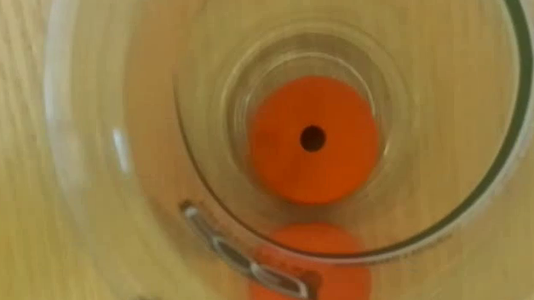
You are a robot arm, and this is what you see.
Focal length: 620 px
Q: is the orange circle at (312, 140) thinner than 20 millimetres across
A: No
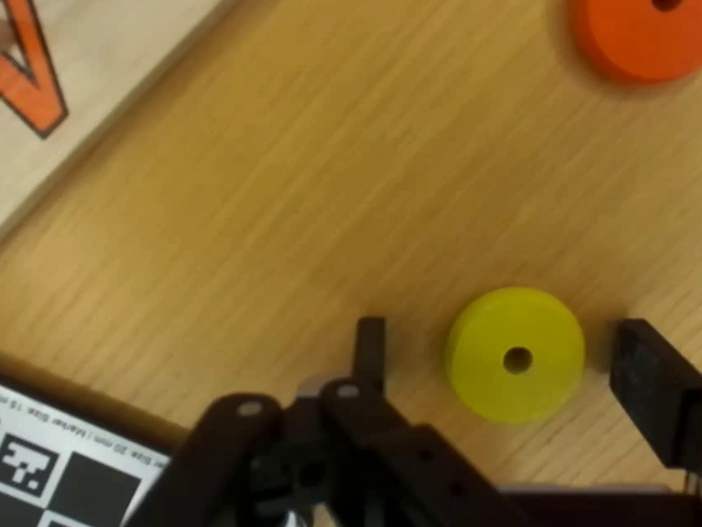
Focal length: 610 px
Q: is the yellow circle at (516, 339) thinner than 90 millimetres across
A: Yes
